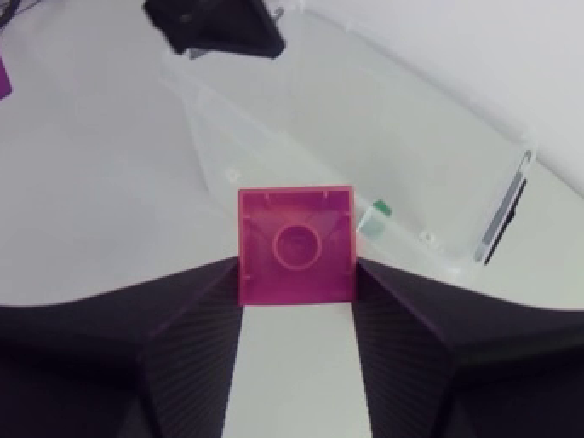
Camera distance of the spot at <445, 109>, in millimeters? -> It's roughly 333 mm from the lens.
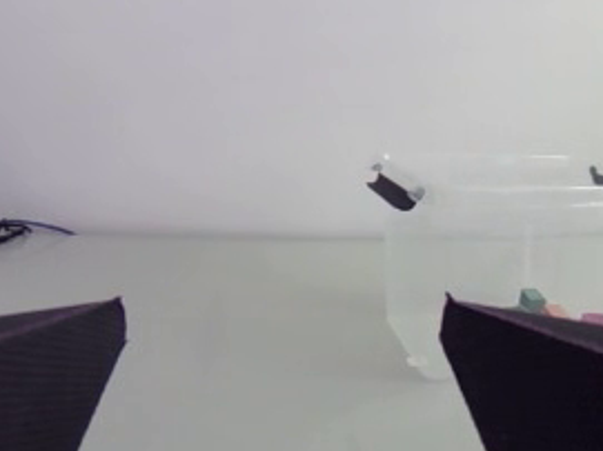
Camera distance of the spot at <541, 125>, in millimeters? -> It's roughly 800 mm from the lens.
